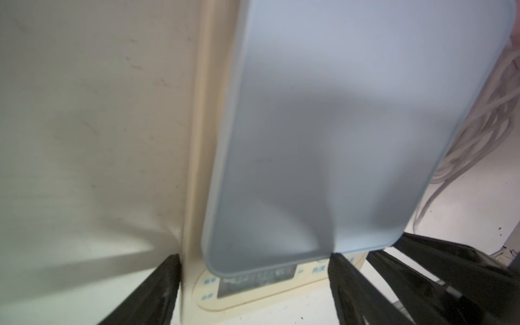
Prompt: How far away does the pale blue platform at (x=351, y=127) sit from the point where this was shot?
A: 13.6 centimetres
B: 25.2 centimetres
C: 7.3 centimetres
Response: C: 7.3 centimetres

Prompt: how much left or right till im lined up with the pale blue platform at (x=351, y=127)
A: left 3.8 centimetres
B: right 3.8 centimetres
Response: B: right 3.8 centimetres

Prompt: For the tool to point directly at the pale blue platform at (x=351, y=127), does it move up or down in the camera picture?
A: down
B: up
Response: B: up

